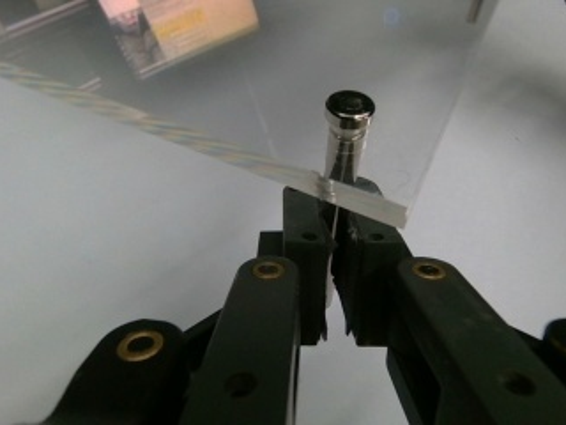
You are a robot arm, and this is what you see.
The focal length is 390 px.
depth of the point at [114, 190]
approximately 0.15 meters
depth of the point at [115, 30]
approximately 0.20 meters
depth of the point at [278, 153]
approximately 0.19 meters
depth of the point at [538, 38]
approximately 0.33 meters
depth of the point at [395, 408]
approximately 0.13 meters
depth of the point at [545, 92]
approximately 0.28 meters
